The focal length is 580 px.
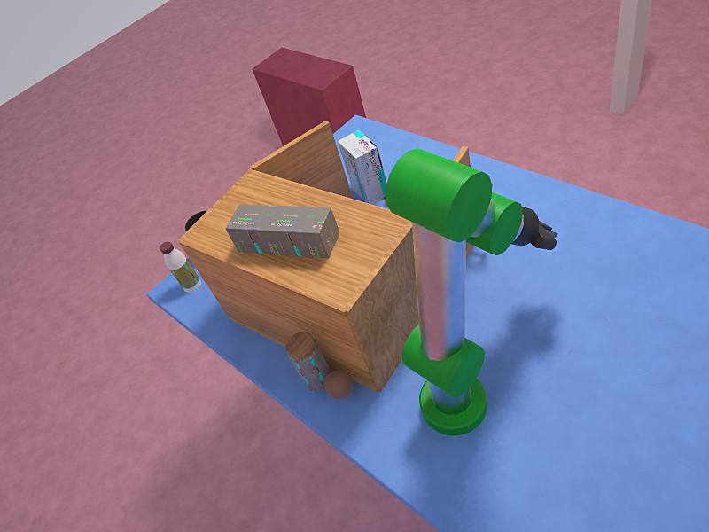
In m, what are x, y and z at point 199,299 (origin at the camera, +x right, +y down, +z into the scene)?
(-0.390, 0.084, 1.452)

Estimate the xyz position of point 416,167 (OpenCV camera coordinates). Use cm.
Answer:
(7.9, -12.6, 73.2)

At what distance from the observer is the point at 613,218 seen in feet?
4.307

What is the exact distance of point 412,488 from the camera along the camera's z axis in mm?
1018

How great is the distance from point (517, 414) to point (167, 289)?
0.928 metres

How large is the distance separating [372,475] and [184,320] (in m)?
0.629

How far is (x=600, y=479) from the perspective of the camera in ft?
3.139

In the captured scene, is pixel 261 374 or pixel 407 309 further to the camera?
pixel 261 374

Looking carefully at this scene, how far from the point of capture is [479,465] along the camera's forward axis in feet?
3.339

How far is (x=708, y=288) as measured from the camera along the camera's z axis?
114.1 cm

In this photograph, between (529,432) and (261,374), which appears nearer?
(529,432)

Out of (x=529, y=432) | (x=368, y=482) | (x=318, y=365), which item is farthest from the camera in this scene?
(x=368, y=482)

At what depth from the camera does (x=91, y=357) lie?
2677 mm

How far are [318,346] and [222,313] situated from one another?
351 millimetres

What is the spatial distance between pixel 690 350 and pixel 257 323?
865 mm

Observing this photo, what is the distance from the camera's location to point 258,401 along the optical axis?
2.308 m

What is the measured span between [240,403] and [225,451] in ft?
0.656

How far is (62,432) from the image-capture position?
7.985 ft

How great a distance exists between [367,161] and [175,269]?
54.1 cm

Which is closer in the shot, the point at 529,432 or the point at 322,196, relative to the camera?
the point at 529,432

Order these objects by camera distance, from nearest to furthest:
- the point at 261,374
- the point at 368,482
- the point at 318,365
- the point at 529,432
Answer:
the point at 529,432 < the point at 318,365 < the point at 261,374 < the point at 368,482

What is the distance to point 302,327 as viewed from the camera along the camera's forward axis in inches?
44.64

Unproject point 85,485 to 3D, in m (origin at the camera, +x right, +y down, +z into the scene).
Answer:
(-1.045, 0.852, 2.239)
